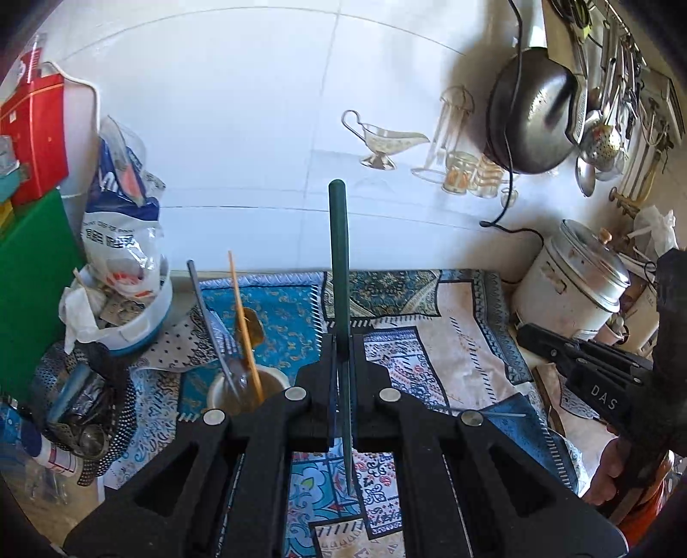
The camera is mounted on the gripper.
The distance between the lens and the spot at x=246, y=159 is 315 millimetres.
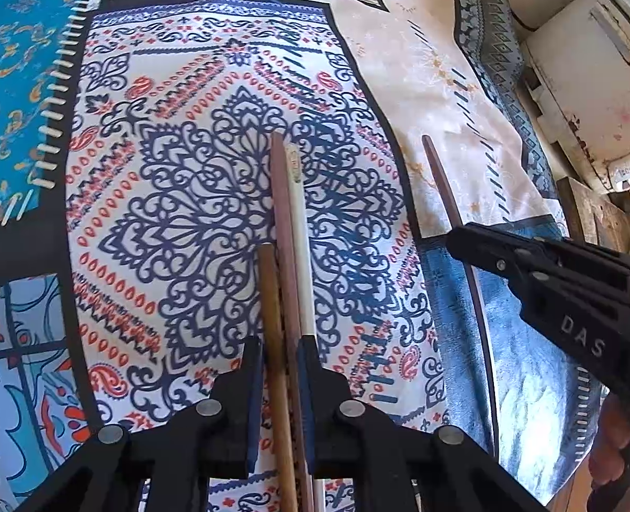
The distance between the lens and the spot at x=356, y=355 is 141 millimetres.
